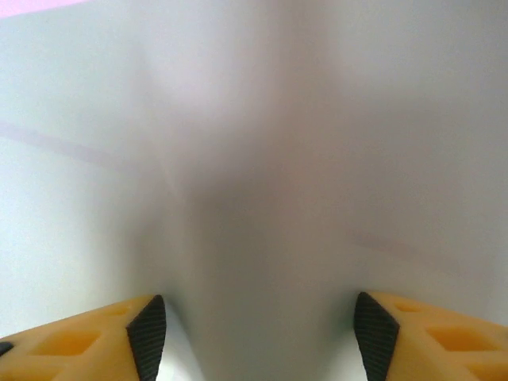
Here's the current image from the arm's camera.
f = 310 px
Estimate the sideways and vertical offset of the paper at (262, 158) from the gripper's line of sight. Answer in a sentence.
Relative to where the gripper currently aims, the paper at (262, 158) lies 0.0 cm right and 4.3 cm up.
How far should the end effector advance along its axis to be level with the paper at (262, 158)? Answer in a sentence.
The axial distance from the jaws to the paper at (262, 158) is 1.2 cm.
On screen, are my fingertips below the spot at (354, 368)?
No.
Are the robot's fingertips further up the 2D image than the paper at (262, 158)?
No.
